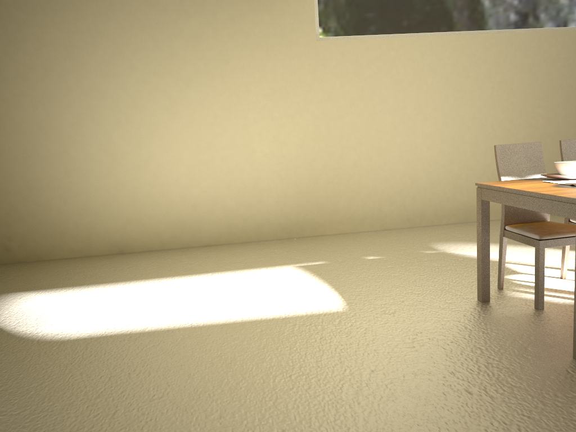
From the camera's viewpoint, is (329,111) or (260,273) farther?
(329,111)

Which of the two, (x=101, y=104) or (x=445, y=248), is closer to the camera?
(x=445, y=248)

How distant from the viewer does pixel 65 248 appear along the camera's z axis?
5505 millimetres

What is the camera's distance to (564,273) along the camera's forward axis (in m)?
3.67

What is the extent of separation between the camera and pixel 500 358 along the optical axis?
2.50 meters

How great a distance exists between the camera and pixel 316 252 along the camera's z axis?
16.5ft

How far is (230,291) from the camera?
12.8 ft

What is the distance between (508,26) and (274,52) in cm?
283

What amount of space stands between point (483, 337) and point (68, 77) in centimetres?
472

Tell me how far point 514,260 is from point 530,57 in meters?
2.92

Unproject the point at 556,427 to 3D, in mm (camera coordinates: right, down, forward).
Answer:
(1022, 806, 1902)

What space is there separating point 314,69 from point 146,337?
3.66 metres

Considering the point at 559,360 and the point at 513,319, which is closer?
the point at 559,360

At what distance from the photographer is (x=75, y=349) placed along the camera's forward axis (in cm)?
297

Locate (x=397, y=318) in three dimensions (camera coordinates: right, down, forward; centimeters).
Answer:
(69, 64, 312)

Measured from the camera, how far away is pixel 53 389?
8.12 feet

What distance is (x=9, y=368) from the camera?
275 centimetres

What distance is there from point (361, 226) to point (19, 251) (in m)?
3.84

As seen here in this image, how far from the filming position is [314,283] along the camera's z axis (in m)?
3.97

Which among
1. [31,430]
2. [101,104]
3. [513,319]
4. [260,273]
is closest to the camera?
[31,430]

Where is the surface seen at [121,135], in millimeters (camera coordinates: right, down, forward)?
(-1803, -876, 5411)

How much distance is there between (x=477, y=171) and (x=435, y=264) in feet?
7.20

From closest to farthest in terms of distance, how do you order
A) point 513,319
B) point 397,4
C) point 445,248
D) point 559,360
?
point 559,360 < point 513,319 < point 445,248 < point 397,4
